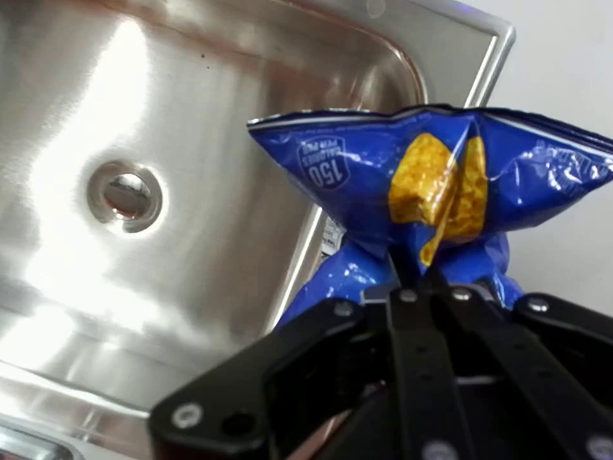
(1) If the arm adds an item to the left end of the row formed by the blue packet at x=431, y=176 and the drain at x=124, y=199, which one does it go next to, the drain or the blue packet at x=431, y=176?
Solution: the drain
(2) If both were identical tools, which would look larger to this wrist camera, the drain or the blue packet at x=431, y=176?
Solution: the blue packet
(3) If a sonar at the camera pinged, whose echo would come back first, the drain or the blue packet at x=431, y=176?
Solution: the blue packet
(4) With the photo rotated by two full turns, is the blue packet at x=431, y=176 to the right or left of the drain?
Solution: right
